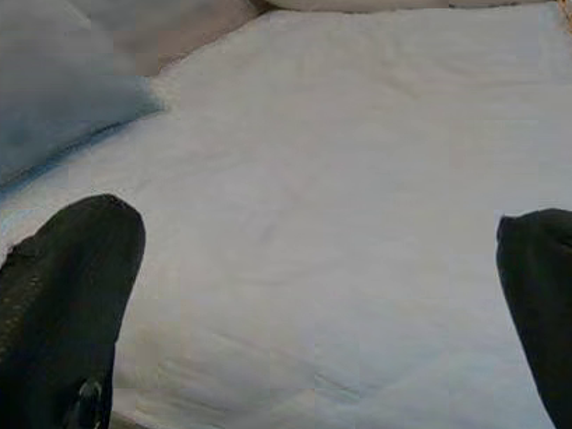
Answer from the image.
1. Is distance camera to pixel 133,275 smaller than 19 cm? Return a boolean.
True
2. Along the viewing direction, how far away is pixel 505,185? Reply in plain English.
Its depth is about 58.1 cm.
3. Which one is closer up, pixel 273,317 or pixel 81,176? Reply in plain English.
That's pixel 273,317.
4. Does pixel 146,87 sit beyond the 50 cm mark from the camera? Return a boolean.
True
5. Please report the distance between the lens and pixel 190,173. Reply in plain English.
About 65.8 cm.
